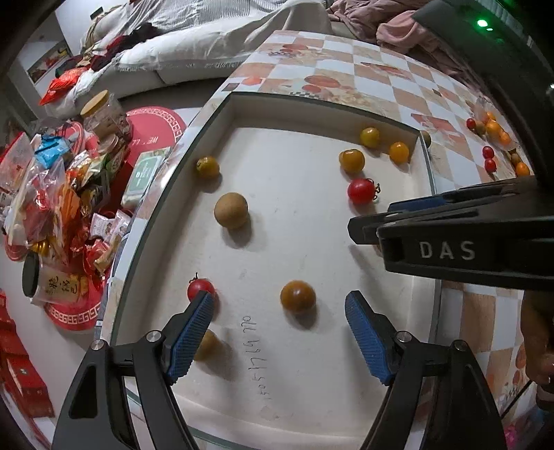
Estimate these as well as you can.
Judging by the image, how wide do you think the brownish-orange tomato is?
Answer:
0.9 in
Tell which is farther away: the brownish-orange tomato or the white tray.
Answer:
the white tray
